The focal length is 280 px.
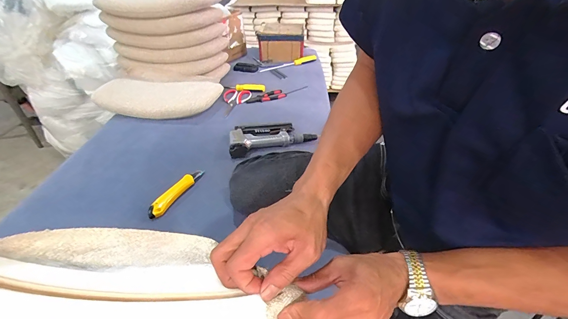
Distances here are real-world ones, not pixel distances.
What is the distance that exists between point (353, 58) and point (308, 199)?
2.42 m

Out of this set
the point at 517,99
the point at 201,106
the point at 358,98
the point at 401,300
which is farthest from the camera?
the point at 201,106

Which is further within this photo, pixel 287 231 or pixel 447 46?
pixel 287 231

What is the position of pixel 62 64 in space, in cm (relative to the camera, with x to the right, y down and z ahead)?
(-123.2, -52.8, 154.5)

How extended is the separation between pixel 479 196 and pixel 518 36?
0.479 ft

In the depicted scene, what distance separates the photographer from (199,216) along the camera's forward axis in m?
0.61

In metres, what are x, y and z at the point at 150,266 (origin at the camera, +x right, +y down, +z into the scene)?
(-0.143, 0.114, 0.297)

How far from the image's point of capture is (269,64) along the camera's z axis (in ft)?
4.26

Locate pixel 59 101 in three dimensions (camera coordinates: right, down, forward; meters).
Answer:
(-1.330, -0.345, 1.643)

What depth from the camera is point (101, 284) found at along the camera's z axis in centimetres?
28.2

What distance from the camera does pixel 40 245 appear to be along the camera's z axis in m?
0.31

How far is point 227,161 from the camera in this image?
0.77 meters

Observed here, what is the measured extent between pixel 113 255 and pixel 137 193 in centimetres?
41.4

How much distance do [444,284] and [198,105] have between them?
0.82 metres

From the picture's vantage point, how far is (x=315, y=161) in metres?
0.34

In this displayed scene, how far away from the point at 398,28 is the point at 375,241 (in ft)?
1.18

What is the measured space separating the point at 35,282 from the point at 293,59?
1221 millimetres

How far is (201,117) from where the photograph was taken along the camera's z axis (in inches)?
37.07

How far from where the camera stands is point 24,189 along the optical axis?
1867 millimetres

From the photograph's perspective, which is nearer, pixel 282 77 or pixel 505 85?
pixel 505 85

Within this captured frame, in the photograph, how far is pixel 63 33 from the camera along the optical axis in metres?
1.50

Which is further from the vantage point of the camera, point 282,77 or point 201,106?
point 282,77

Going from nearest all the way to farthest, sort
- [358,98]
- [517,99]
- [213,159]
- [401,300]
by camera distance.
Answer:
[517,99] → [401,300] → [358,98] → [213,159]
